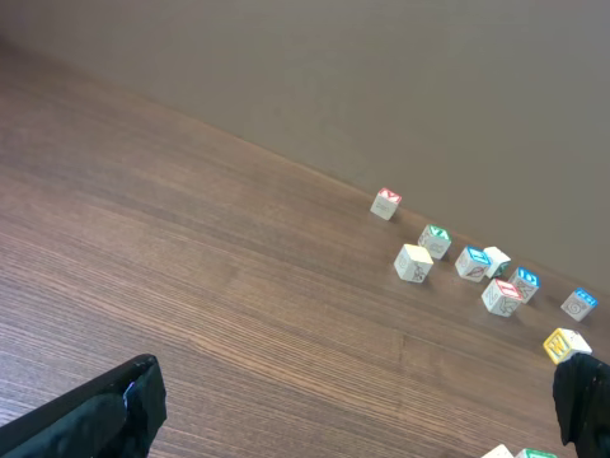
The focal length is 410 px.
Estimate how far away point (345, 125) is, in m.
0.596
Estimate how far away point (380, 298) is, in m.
0.422
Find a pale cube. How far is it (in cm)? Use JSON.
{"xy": [412, 262], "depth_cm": 45.9}
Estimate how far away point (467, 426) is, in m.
0.327
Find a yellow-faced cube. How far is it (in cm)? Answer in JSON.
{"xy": [564, 344], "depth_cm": 44.6}
